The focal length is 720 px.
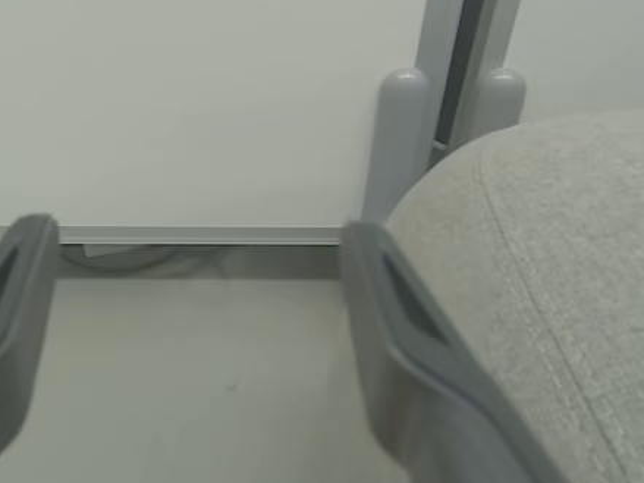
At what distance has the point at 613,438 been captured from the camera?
0.19 metres

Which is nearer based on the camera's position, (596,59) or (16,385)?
(16,385)

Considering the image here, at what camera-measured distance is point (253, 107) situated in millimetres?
602

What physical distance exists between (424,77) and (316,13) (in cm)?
10.8

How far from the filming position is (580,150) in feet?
0.97

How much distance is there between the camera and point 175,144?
612 millimetres

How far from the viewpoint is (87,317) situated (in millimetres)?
669

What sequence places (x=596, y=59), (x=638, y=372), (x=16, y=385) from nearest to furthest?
(x=16, y=385) → (x=638, y=372) → (x=596, y=59)

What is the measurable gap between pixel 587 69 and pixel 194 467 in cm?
45.4

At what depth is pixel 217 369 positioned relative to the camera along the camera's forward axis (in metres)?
0.64

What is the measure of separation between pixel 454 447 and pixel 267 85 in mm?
539

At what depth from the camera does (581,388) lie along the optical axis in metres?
0.20

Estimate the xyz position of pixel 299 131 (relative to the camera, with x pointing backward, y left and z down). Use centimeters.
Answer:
(-62.1, 2.1, -9.5)

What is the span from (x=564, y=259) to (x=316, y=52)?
38.0 centimetres

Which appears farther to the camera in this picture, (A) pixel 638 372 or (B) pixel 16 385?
(A) pixel 638 372

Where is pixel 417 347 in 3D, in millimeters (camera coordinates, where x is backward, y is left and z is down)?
(-85, -10, 12)

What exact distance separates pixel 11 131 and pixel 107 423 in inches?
10.27

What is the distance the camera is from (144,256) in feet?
2.45

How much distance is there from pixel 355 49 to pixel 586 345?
0.41m

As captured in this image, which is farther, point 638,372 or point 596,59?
point 596,59

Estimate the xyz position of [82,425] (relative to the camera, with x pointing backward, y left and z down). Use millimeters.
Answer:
(-571, 196, 151)

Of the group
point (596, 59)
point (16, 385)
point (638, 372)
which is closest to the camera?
point (16, 385)

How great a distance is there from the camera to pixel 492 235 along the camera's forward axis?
0.27 meters
